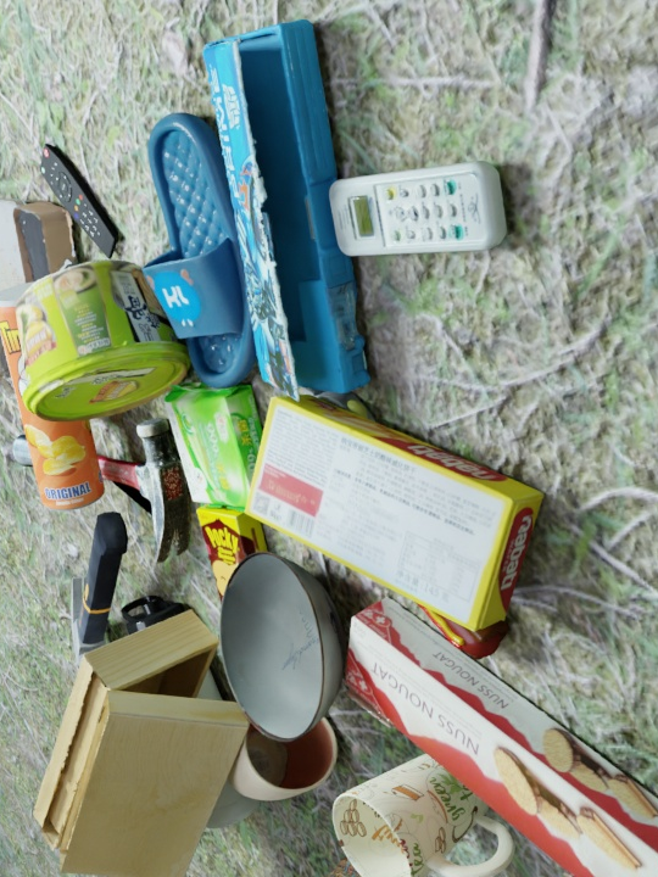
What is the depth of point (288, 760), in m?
0.964
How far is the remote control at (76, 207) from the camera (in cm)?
101.5
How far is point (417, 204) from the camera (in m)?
0.670
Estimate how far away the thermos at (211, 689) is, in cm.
113.7
